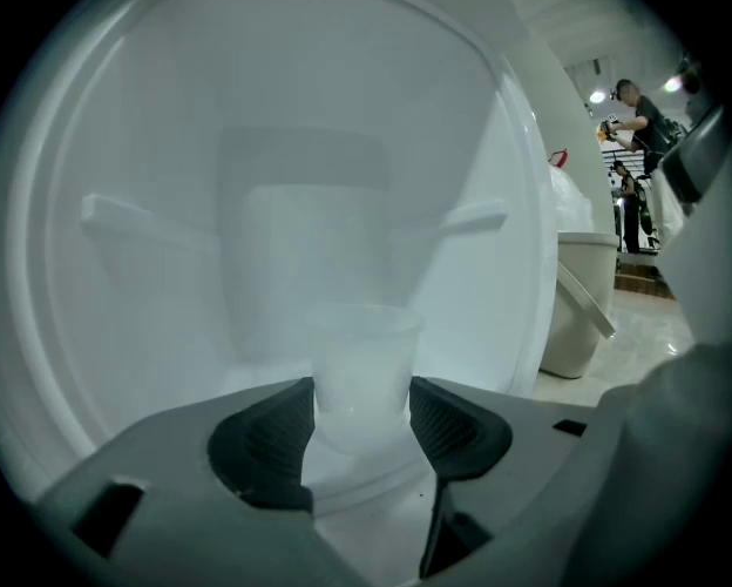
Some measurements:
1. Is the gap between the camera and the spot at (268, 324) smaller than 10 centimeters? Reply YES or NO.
NO.
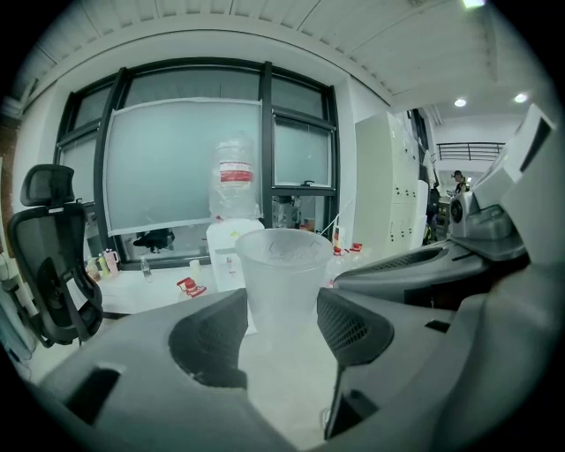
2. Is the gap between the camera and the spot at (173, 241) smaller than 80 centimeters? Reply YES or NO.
NO.
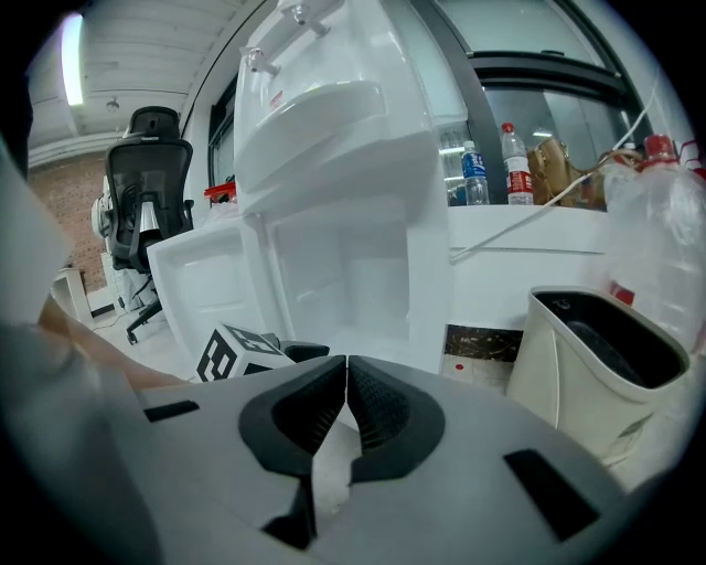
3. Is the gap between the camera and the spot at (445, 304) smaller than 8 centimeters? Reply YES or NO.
NO.
